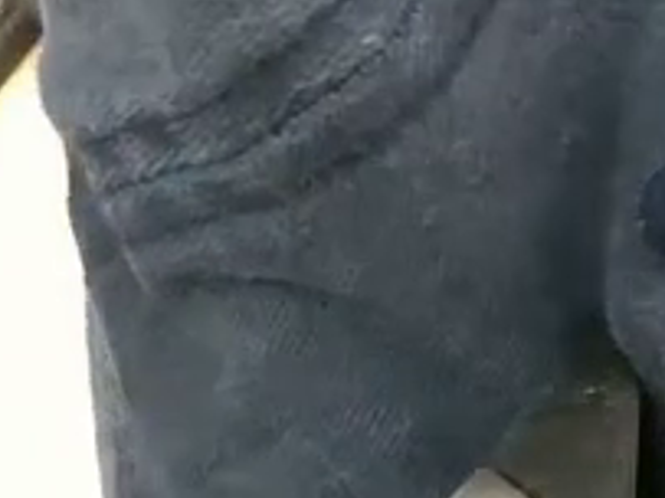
**Question:** Which is further into the scene, the surface at (610, 466) or the surface at (489, 63)?
**Answer:** the surface at (489, 63)

**Question:** Please report the distance between the lens and the surface at (424, 460). Answer in m.
**Answer:** 0.120 metres

**Question:** Let me check the distance from the surface at (610, 466) to the surface at (597, 37). Answer in m.
**Answer:** 0.048 metres

**Question:** Could you estimate how far the surface at (597, 37) is from the camera (m)?
**Answer:** 0.103 metres

**Question:** Calculate the distance from the surface at (319, 122) to the surface at (424, 460). Answer in m.
**Answer:** 0.039 metres

**Question:** How far back from the lens is the surface at (319, 227) (m)?
**Answer:** 0.117 metres

**Question:** How far away does the surface at (73, 96) sit from the point where this was shot (m)?
**Answer:** 0.128 metres

**Question:** Please determine how far apart the surface at (73, 96) and the surface at (319, 227) are. Answer in m.
**Answer:** 0.033 metres

